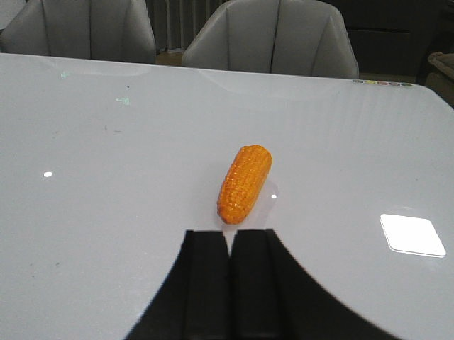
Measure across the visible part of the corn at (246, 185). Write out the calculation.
Physical size ~ 4.2 cm
Edge pixels: (225, 176), (259, 191)
Size in pixels = sqrt((259 - 225)**2 + (191 - 176)**2) = 37 px
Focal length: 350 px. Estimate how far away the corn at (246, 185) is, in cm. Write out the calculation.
Distance = focal length * physical size / size in pixels = 350 * 4.2 / 37 = 39.7 cm
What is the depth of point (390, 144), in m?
0.562
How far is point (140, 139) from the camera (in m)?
0.541
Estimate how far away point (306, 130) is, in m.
0.596
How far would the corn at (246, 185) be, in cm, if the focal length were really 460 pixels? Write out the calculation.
Distance = focal length * physical size / size in pixels = 460 * 4.2 / 37 = 52.2 cm
